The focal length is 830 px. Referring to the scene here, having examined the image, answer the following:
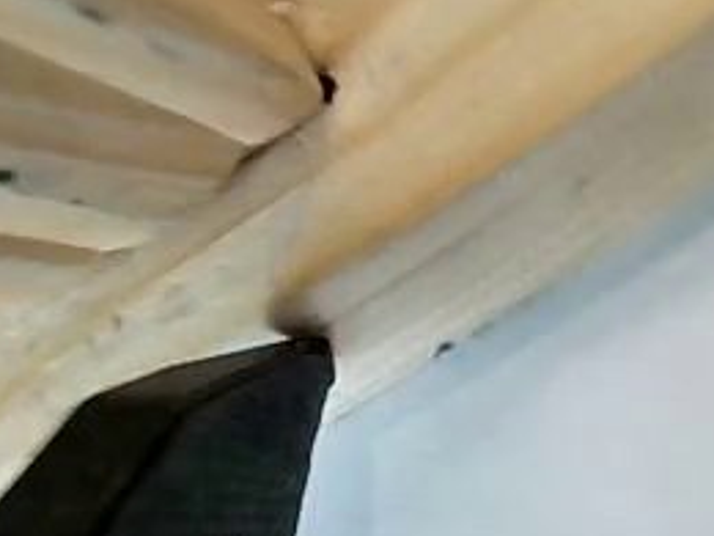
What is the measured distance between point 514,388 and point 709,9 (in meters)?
0.059

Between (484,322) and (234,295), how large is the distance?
3.5cm

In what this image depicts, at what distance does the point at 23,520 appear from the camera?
6.5 cm

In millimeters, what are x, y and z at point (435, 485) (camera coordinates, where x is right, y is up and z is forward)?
(11, -31, 117)

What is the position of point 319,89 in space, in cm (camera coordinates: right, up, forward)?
(-0.4, 1.9, 9.3)

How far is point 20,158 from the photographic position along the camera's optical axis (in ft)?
0.280

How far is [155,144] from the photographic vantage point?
9.3 centimetres

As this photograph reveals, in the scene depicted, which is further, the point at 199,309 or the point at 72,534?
the point at 199,309

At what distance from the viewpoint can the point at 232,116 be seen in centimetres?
9.3

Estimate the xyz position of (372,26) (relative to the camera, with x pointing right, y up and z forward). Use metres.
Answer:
(0.002, 0.026, 0.094)

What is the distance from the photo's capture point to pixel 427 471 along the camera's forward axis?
0.389ft

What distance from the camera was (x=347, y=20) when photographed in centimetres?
9.6

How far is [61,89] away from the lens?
8.0 centimetres

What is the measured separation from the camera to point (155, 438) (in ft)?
0.231

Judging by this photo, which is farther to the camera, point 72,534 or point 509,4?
point 509,4

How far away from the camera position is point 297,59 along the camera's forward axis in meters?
0.093

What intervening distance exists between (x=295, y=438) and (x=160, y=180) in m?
0.032

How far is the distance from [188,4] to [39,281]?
0.137 feet

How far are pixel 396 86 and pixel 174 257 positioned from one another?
3.4 centimetres
